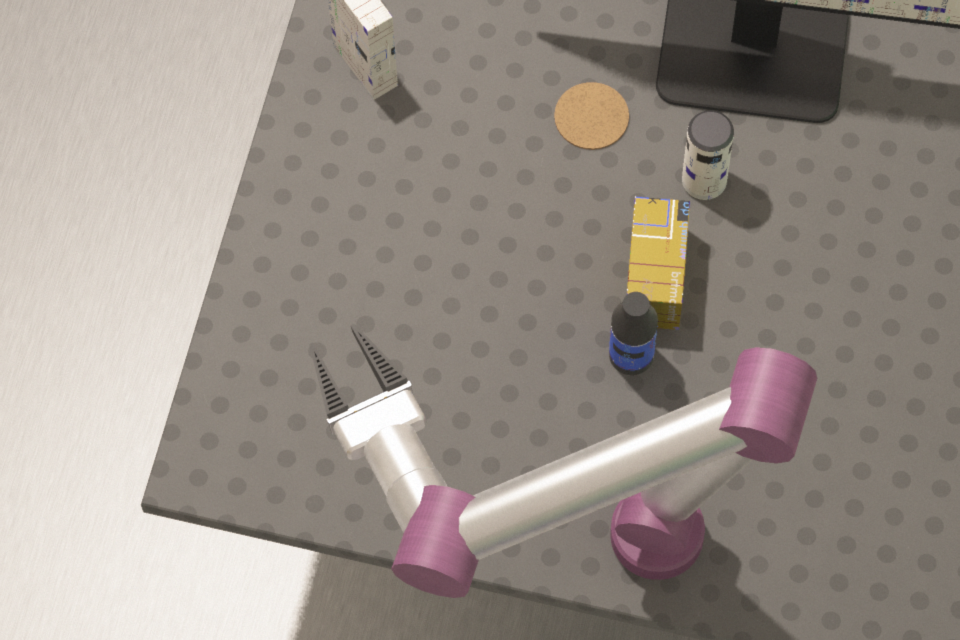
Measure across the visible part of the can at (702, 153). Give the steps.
Actual span: about 5.0 cm
Opposite edges: (685, 152), (729, 157)
Span in the image = sqrt((729 - 685)^2 + (157 - 152)^2) = 44 px
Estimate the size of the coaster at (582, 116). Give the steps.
Actual span: about 8.7 cm
Opposite edges: (555, 116), (628, 116)
Span in the image = 628 - 555 = 73 px
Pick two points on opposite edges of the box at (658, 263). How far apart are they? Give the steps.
Actual span: about 6.2 cm
Opposite edges: (630, 261), (684, 265)
Span in the image = sqrt((684 - 630)^2 + (265 - 261)^2) = 54 px
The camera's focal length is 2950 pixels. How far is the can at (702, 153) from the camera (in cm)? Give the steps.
Depth = focal length * actual span / span in the image = 2950 * 5.0 / 44 = 335.2 cm
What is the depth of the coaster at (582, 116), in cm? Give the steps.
Depth = focal length * actual span / span in the image = 2950 * 8.7 / 73 = 351.6 cm
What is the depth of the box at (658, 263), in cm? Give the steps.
Depth = focal length * actual span / span in the image = 2950 * 6.2 / 54 = 338.7 cm
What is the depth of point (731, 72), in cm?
354.7
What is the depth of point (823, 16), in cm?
357.6
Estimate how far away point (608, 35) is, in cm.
358.0
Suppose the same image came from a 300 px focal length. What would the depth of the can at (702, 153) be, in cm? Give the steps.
Depth = focal length * actual span / span in the image = 300 * 5.0 / 44 = 34.1 cm
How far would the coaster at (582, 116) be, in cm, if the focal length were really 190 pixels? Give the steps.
Depth = focal length * actual span / span in the image = 190 * 8.7 / 73 = 22.6 cm
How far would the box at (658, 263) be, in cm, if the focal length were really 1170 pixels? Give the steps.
Depth = focal length * actual span / span in the image = 1170 * 6.2 / 54 = 134.3 cm
